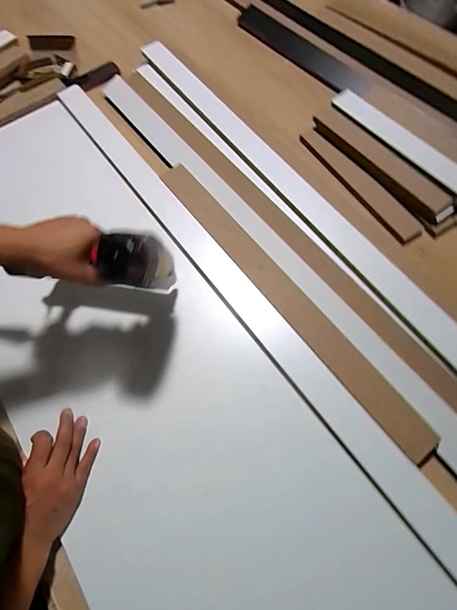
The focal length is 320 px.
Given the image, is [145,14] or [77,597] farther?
[145,14]

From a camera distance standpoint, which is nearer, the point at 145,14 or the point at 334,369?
the point at 334,369

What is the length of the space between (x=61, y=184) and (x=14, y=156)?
0.347 ft

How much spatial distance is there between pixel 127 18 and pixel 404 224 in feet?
3.248

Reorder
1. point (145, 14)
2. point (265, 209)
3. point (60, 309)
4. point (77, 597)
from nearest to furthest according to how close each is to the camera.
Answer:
point (77, 597) < point (60, 309) < point (265, 209) < point (145, 14)

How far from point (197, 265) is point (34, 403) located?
31.6cm

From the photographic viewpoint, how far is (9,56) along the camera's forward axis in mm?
769

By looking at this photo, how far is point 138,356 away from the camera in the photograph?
0.481 metres

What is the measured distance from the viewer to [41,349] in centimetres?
49.6

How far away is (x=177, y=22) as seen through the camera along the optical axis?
874 millimetres

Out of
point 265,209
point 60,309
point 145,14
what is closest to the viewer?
point 60,309

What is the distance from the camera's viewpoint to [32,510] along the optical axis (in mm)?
361

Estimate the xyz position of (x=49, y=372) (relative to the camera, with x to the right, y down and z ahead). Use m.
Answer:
(-0.269, 0.101, 0.479)

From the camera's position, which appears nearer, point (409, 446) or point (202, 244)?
point (409, 446)

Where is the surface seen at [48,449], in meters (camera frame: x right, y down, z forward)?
(-0.222, 0.177, 0.392)

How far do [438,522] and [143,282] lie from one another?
1.413ft

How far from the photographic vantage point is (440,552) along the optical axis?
1.165 ft

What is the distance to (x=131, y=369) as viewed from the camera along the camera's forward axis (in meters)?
0.473

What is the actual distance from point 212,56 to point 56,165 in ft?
1.586

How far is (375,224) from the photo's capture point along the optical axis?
559 mm

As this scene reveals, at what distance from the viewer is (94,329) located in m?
0.502

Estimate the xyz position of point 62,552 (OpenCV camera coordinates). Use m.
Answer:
(-0.207, 0.308, 0.397)

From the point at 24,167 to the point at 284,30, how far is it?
704 millimetres
